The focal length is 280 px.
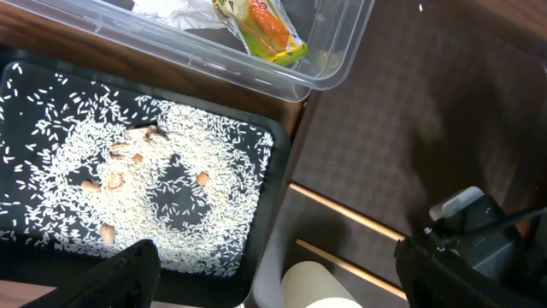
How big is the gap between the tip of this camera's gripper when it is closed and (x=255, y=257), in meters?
0.216

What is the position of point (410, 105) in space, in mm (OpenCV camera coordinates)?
(152, -55, 311)

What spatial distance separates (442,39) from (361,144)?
14.9 centimetres

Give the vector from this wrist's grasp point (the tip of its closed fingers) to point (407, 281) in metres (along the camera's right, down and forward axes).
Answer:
(0.041, 0.005, -0.011)

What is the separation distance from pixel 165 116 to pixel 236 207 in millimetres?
115

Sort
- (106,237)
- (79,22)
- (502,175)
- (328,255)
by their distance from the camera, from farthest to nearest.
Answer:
1. (502,175)
2. (328,255)
3. (106,237)
4. (79,22)

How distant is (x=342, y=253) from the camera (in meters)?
0.320

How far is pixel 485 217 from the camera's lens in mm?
228

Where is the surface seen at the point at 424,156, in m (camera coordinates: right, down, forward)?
(0.174, 0.003, 0.322)

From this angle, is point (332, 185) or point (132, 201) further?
point (332, 185)

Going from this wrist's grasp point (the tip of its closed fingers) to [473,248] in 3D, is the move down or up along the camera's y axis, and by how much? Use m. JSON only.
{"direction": "down", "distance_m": 0.042}

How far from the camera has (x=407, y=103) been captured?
0.310 metres

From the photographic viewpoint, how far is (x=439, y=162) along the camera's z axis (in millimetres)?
326

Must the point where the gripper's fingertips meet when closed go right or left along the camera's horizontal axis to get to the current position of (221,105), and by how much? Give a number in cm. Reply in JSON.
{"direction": "left", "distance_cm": 5.2}

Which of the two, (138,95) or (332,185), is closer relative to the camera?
(138,95)

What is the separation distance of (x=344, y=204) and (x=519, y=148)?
23.6 cm

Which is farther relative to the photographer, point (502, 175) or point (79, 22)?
point (502, 175)

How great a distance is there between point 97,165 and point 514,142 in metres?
0.473

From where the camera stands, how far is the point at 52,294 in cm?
6.1

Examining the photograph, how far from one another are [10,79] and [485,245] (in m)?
0.429

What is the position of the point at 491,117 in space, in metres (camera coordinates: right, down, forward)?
(0.261, -0.044, 0.330)

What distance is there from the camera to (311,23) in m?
0.278

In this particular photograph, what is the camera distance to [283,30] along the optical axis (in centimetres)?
26.0

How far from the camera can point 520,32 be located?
322mm

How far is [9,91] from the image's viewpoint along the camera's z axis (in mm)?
244

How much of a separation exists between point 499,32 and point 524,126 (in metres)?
0.119

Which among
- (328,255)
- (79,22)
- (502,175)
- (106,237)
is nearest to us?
(79,22)
